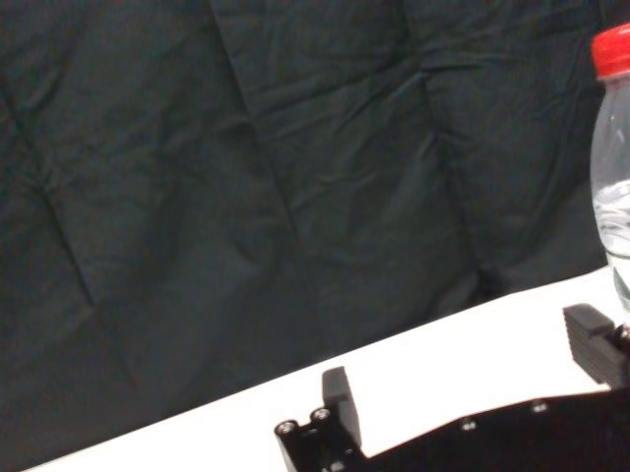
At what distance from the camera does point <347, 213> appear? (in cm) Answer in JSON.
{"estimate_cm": 59.1}
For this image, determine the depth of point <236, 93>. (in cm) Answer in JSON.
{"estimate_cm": 54.1}
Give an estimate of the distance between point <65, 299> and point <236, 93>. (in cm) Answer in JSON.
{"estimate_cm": 25.1}
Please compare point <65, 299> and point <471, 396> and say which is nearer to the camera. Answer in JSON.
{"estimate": "point <471, 396>"}
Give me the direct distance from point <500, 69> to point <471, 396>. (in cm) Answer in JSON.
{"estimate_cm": 31.2}
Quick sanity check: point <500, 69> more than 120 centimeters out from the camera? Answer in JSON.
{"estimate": false}
